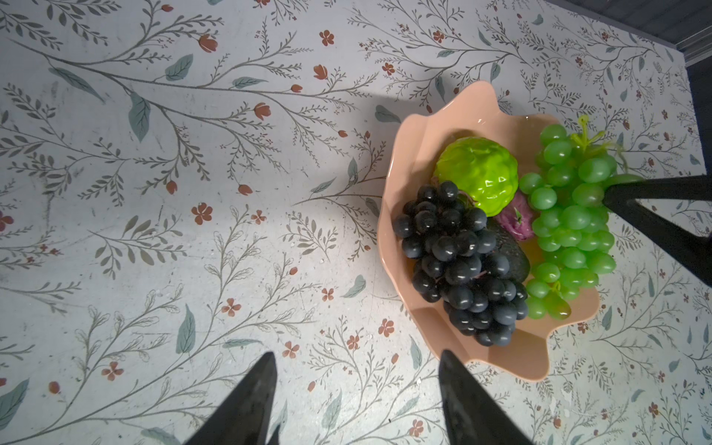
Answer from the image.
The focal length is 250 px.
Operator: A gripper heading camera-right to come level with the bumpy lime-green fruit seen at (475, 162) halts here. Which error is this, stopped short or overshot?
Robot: Stopped short
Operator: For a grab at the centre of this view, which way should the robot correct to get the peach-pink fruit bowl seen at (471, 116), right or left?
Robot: Right
